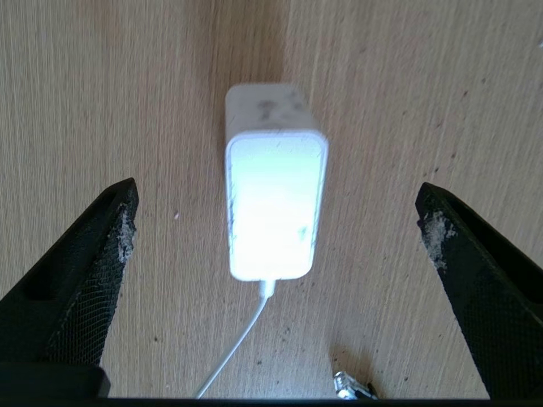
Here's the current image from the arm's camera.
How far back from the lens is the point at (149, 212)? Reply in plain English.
Seen from the camera, the point at (149, 212) lies at a depth of 18.7 cm.
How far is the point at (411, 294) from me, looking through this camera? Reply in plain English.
The distance between the lens and the point at (411, 294) is 21.1 cm.
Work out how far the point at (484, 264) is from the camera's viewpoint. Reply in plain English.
The distance between the camera and the point at (484, 264) comes out to 8.4 cm.
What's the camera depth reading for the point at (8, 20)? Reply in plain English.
The point at (8, 20) sits 16.1 cm from the camera.
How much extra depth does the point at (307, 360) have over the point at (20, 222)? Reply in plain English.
From the camera, the point at (307, 360) is more distant than the point at (20, 222) by 3.6 cm.
